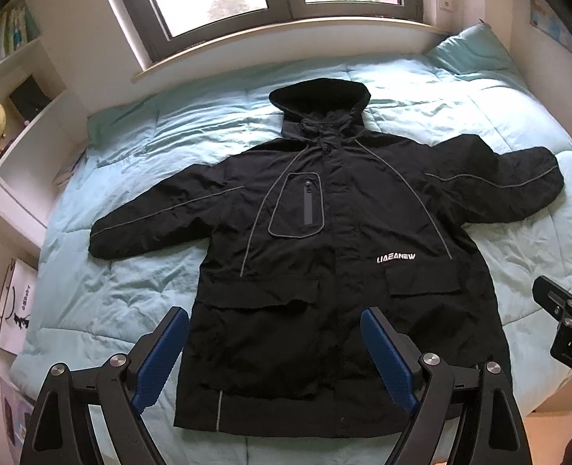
1. Does the black hooded jacket @ 328,257 sit beyond the 30 centimetres mark from the camera? (Y/N)
Y.
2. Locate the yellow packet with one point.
Yellow packet not visible.
3. Range to the spot at 461,319? Measure in cm.
28.2 centimetres.
